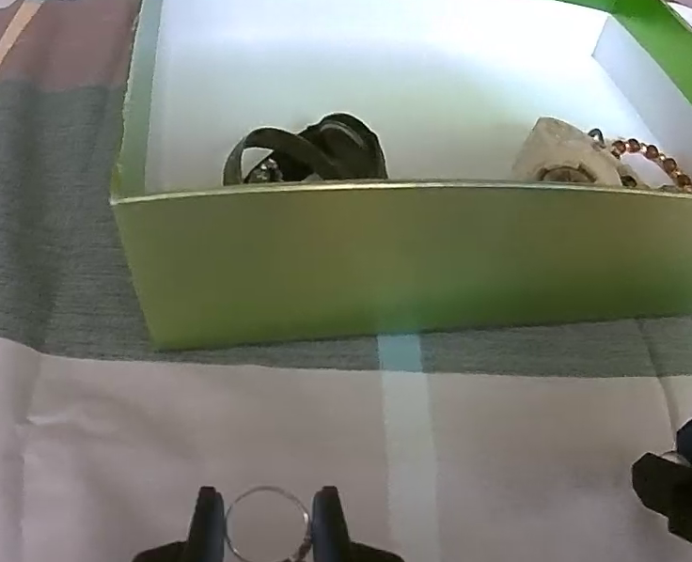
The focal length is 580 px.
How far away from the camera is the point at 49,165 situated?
23.1 centimetres

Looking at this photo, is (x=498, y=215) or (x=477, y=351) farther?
(x=477, y=351)

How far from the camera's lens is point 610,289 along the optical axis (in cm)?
19.7

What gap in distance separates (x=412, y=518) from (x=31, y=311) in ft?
0.487

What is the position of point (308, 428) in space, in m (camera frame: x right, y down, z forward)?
(-0.011, 0.045, 0.176)

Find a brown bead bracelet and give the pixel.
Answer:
(657,157)

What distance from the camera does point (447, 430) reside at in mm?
182

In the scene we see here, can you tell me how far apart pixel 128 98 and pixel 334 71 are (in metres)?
0.159

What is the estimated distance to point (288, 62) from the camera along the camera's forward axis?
0.291m

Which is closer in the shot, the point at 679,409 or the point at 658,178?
the point at 679,409

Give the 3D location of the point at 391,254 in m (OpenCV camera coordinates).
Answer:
(0.013, -0.008, 0.162)

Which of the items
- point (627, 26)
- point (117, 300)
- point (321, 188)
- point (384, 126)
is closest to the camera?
point (321, 188)

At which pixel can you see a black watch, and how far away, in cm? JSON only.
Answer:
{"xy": [313, 150], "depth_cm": 22.1}

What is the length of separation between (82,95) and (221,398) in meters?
0.184

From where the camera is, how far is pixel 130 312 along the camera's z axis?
0.192m

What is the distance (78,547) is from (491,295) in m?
0.151

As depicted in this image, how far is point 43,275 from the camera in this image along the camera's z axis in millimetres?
196

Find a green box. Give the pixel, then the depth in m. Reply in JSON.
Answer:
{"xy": [453, 257], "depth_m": 0.168}

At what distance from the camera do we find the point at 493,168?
260 mm

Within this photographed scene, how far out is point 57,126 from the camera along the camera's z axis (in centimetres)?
24.8
